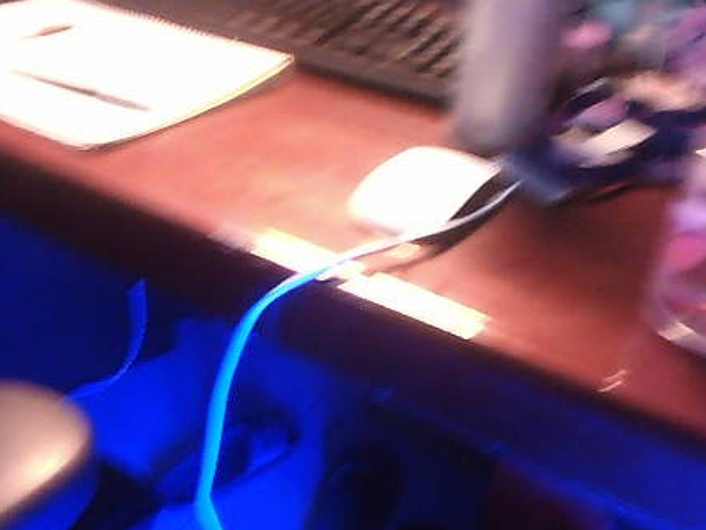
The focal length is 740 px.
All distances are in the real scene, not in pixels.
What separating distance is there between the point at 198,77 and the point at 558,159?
28.2cm

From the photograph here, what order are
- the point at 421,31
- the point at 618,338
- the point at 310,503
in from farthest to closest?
the point at 310,503
the point at 421,31
the point at 618,338

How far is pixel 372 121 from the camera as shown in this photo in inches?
22.53

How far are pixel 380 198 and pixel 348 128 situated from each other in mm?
126

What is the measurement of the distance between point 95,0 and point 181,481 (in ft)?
2.667

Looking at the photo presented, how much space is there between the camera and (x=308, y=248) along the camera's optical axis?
40.6 cm

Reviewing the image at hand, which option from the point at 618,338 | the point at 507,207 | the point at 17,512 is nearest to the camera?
the point at 17,512

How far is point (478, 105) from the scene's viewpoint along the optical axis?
1.757 feet

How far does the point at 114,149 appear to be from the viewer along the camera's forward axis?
0.487 metres

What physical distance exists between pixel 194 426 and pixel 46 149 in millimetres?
968

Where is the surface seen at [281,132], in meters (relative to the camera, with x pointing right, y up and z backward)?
(-0.052, 0.095, -0.539)

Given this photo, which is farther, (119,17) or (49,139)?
(119,17)

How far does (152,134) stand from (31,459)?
25.9 centimetres

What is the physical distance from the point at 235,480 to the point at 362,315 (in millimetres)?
969

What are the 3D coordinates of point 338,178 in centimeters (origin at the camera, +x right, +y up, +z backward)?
(-1.0, 5.6, -48.4)

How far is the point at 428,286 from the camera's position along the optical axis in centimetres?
38.3

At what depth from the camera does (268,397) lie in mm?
1434

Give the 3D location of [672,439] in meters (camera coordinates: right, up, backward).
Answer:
(0.133, -0.073, -0.315)

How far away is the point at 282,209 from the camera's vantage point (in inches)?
17.30

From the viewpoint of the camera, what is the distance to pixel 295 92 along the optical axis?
2.011 feet

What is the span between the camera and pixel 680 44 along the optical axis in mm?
706

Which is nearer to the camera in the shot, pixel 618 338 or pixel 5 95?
pixel 618 338

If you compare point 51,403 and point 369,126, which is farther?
point 369,126
